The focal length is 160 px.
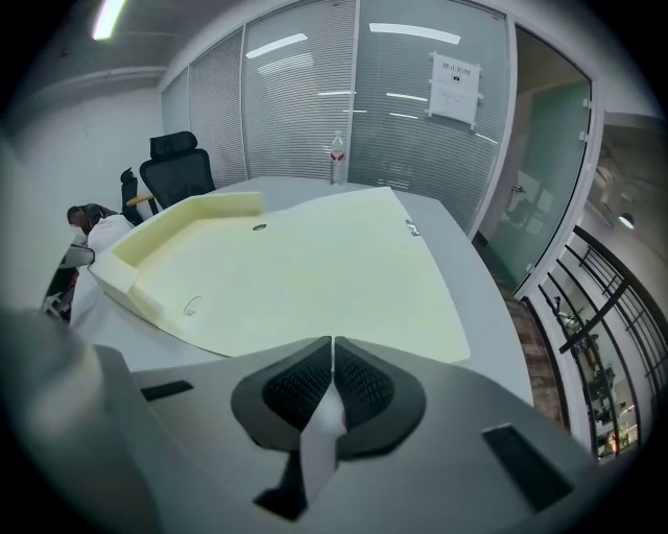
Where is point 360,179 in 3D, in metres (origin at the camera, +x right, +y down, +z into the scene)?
(0.191, -0.650, 1.129)

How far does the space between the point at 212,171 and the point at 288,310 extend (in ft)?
7.817

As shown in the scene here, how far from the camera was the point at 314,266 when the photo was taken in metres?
0.194

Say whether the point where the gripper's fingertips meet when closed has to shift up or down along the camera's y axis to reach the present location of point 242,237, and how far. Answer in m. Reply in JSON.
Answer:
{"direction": "up", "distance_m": 0.102}

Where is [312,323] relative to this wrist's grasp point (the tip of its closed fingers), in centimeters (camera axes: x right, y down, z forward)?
(-1.5, 0.3, 3.4)

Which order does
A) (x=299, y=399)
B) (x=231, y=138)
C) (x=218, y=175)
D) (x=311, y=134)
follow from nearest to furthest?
(x=299, y=399) < (x=311, y=134) < (x=231, y=138) < (x=218, y=175)

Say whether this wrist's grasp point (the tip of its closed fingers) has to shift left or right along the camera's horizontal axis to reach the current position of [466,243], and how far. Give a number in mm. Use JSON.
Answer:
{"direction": "right", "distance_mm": 312}

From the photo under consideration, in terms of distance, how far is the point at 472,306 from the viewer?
17.1 centimetres

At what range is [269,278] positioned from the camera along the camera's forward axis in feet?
0.586

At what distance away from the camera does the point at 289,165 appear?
1239mm

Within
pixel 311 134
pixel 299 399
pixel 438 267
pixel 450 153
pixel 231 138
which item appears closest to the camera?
pixel 299 399

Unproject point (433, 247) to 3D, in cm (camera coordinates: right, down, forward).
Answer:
(19.2, -3.2, 28.0)

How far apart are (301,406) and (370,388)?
0.136ft

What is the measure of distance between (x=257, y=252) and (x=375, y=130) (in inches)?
46.70

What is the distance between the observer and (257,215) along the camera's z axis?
13.89 inches

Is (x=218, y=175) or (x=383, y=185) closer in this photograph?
(x=383, y=185)

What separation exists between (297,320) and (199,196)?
16.18 inches

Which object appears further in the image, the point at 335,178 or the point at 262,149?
the point at 262,149

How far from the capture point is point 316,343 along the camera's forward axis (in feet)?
0.312

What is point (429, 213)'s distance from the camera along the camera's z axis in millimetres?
446

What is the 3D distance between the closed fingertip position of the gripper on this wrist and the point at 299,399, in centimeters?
4.5

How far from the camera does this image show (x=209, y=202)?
31.5cm

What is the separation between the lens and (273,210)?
1.281ft

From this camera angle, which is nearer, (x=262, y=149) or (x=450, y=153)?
(x=450, y=153)

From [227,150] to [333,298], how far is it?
2.091 meters

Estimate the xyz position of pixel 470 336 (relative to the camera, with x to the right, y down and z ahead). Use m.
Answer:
(0.151, 0.082, 0.136)

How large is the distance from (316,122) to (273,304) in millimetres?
1382
